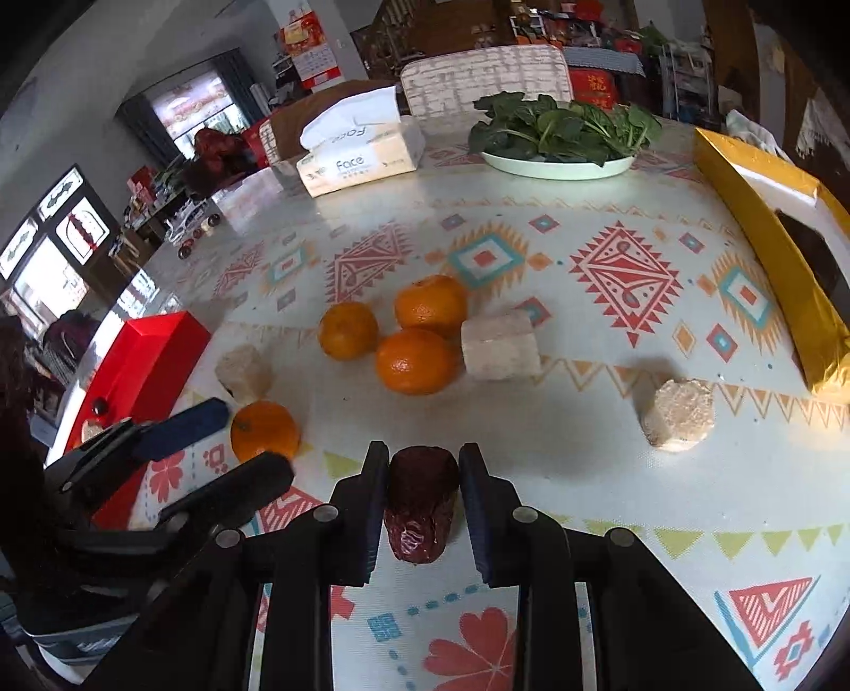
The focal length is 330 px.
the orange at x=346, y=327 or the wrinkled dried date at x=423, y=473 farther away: orange
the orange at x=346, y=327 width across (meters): 0.032
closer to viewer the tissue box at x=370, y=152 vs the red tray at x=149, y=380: red tray
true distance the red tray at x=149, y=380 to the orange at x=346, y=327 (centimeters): 18.7
